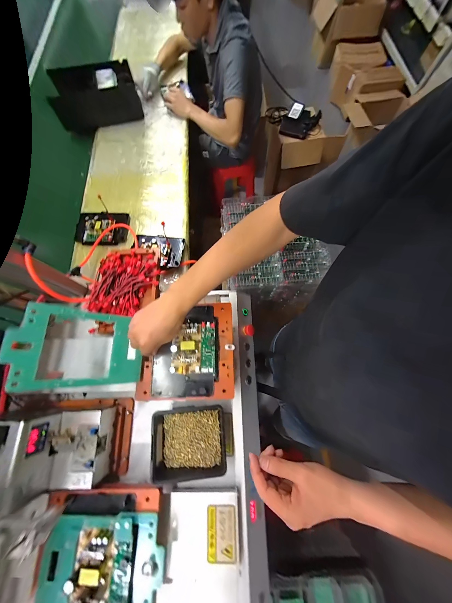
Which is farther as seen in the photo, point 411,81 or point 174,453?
point 411,81

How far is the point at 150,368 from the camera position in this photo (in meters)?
0.426

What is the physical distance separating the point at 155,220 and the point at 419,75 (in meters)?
2.487

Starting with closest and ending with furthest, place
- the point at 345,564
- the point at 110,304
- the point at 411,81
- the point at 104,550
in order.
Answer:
the point at 104,550
the point at 110,304
the point at 345,564
the point at 411,81

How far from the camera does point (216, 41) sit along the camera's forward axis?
88.6 centimetres

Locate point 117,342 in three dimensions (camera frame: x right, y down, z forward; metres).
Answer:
(-0.213, 0.081, 0.397)

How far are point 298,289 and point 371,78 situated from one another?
7.373 ft

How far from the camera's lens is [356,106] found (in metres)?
1.661

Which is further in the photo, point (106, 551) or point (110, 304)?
point (110, 304)

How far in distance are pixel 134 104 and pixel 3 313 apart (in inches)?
39.51

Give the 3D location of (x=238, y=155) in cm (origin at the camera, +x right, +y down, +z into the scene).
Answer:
(7.2, -85.8, 119.5)

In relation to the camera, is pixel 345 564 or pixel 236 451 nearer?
pixel 236 451

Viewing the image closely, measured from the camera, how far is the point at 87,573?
310 mm

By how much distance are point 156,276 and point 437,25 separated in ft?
8.751

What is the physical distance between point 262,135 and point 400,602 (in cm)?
313.8

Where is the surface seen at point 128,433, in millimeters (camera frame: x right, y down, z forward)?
(-209, 285, 437)

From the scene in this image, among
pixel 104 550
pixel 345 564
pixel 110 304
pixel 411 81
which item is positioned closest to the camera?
pixel 104 550

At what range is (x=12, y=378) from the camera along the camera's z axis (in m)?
0.294

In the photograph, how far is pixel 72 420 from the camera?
38.2 centimetres

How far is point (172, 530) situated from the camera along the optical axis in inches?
14.71

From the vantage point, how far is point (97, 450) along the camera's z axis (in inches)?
14.77

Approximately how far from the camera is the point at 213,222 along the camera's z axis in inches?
58.16

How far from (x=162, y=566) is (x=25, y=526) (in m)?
0.221
